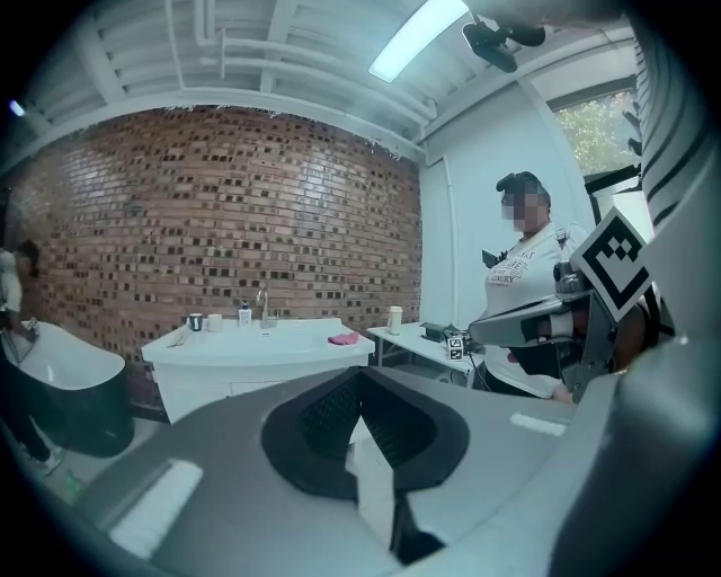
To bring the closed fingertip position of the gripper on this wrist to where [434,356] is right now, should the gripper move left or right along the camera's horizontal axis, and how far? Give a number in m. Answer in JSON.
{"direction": "right", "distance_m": 0.354}

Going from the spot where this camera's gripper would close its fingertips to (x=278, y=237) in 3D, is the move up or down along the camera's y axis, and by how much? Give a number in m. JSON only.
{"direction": "up", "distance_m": 0.378}

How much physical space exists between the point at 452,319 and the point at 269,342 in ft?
4.437

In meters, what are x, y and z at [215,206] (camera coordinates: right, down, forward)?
(-0.910, -0.502, 0.820)

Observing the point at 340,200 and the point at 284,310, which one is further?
the point at 340,200

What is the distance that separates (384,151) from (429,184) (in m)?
0.582

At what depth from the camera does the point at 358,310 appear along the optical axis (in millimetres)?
1342

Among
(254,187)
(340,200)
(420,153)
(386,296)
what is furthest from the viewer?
(420,153)

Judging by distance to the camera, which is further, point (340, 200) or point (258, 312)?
point (340, 200)

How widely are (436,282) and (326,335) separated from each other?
1.124 meters

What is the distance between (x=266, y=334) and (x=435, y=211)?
5.801ft

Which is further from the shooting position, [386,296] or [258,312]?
[386,296]

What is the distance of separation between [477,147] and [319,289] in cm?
184.6

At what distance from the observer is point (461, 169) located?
1.260m

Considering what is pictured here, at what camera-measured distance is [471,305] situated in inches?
47.87

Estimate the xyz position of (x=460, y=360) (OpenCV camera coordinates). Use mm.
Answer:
(458, 339, 682)

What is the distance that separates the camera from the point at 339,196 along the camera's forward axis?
4.056ft

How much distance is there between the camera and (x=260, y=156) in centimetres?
92.5

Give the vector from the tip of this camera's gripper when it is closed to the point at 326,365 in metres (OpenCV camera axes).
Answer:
(-0.163, 0.303, 0.606)

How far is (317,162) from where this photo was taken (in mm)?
1132

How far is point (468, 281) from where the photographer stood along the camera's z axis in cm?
124.9

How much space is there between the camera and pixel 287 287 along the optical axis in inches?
42.32

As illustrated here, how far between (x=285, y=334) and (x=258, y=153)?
1246mm

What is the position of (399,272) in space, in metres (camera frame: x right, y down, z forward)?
(0.357, -0.133, 1.541)

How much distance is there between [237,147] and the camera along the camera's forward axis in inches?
32.75

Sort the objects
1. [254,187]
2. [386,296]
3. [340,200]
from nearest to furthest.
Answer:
1. [254,187]
2. [340,200]
3. [386,296]

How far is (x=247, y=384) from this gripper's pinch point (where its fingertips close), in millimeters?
734
